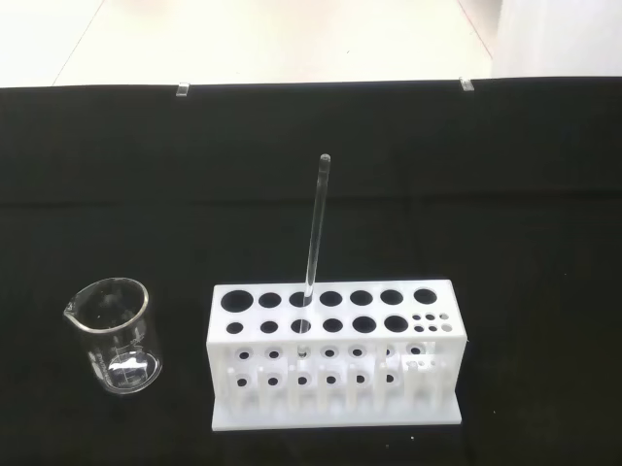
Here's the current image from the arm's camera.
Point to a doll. Not in the image.
Determine whether point (69, 337) or point (353, 112) is closer to the camera. Point (69, 337).
Locate the white test tube rack with one point. (335, 351)
